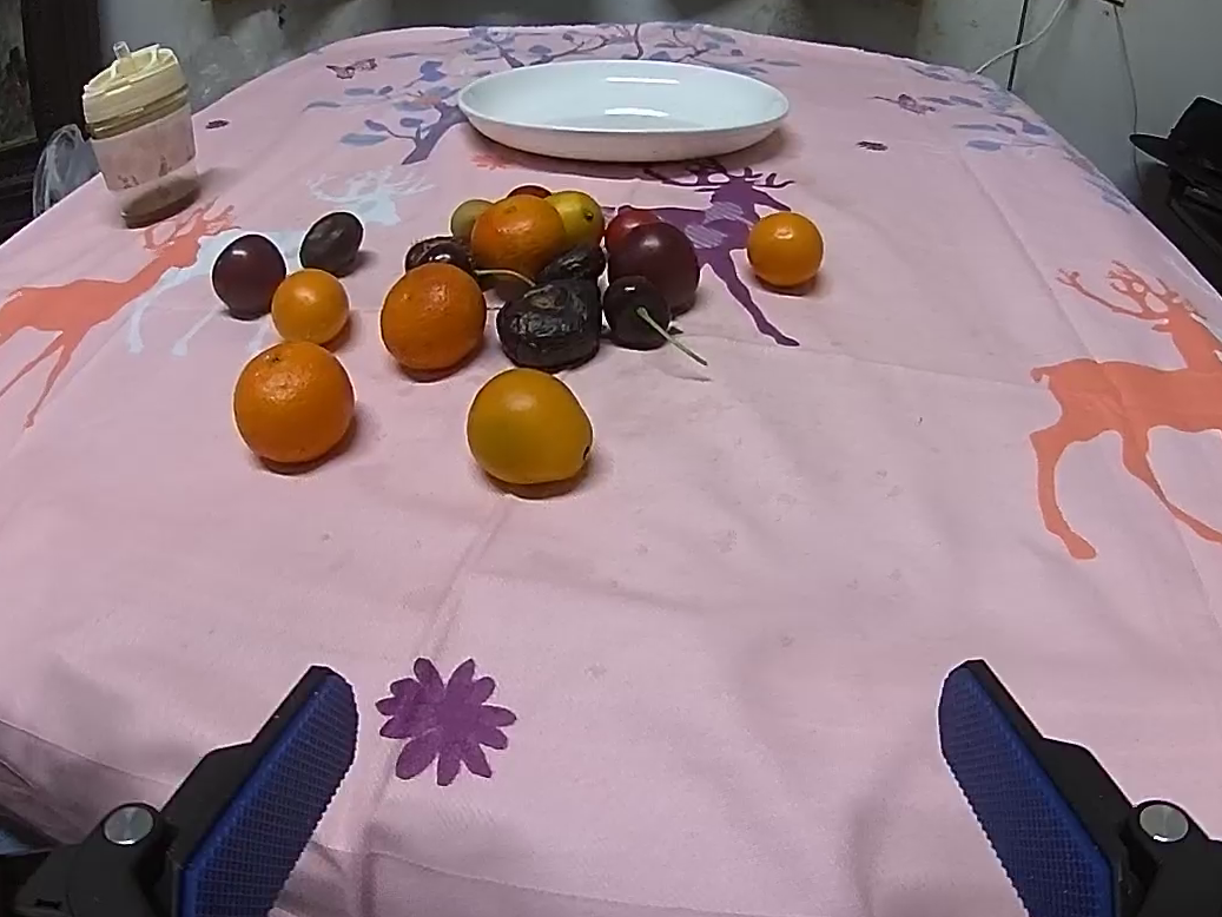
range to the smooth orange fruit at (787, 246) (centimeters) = 33.1
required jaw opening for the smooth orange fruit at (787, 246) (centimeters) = 3.7
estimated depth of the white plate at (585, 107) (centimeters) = 56.2
